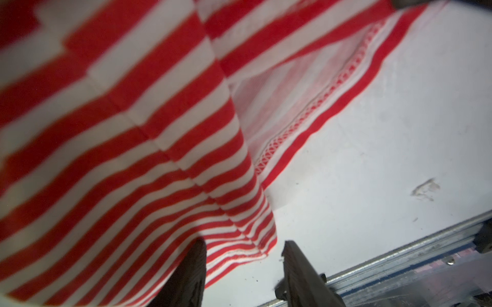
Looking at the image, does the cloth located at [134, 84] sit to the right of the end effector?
No.
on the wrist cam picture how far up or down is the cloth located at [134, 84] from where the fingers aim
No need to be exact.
In the end effector's frame, the cloth located at [134, 84]'s up/down displacement from the approach line is 8 cm up.
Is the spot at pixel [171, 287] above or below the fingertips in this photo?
The spot at pixel [171, 287] appears below the fingertips in the photo.
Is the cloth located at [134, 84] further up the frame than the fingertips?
Yes.
